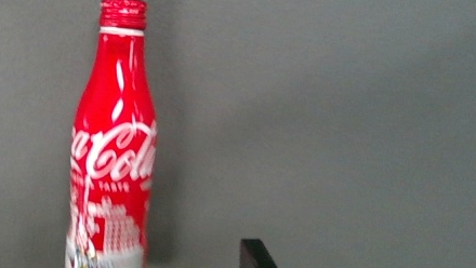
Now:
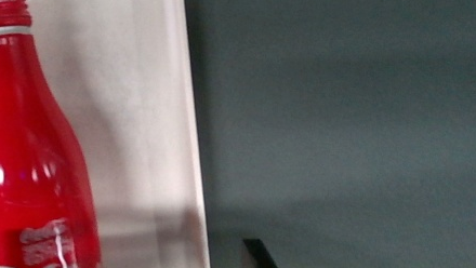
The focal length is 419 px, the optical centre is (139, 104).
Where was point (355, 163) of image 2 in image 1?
out of view
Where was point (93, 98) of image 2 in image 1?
out of view
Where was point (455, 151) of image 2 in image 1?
out of view
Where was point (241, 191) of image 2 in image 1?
out of view
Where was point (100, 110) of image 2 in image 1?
out of view
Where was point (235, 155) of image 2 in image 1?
out of view
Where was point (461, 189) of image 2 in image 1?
out of view
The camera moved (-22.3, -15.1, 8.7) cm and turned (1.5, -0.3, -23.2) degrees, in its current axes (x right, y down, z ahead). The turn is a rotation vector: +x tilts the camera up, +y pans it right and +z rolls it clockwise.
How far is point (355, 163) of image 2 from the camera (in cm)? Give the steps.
Match in image 1: out of view, so can't triangulate
Depth by eye ≈ 19.4 cm
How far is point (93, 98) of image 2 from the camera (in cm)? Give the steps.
Match in image 1: out of view, so can't triangulate
Depth by eye ≈ 20.2 cm
